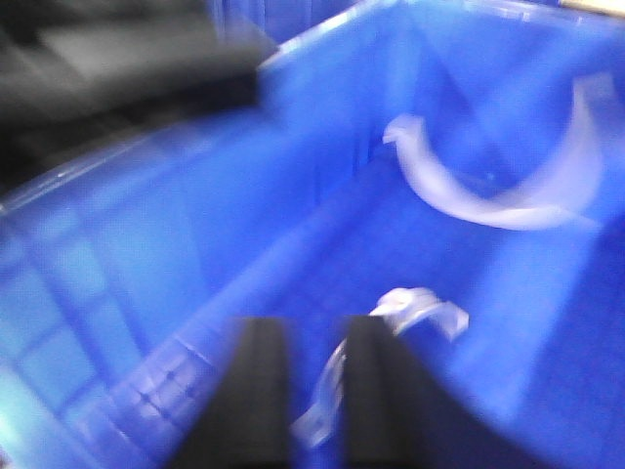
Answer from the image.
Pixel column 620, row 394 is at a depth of 12.3 inches.
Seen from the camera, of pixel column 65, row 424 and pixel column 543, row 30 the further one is pixel column 543, row 30.
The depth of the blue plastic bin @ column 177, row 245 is 12.5 inches.
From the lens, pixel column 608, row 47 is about 14.3 inches away.
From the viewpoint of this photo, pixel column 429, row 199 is 18.3 inches away.
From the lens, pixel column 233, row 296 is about 15.0 inches away.
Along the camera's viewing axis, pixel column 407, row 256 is 16.2 inches out.
